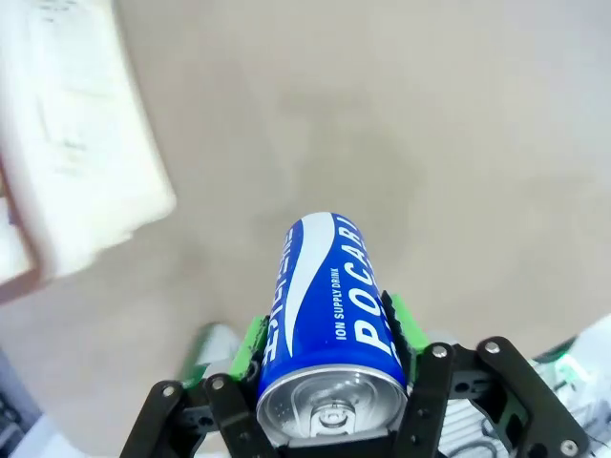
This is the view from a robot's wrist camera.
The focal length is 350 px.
Looking through the camera, the surface at (x=364, y=66) is about 297 millimeters away.
The range from the camera to the surface at (x=288, y=278) is 149 millimeters.
The surface at (x=509, y=400) is at a depth of 82 millimeters.
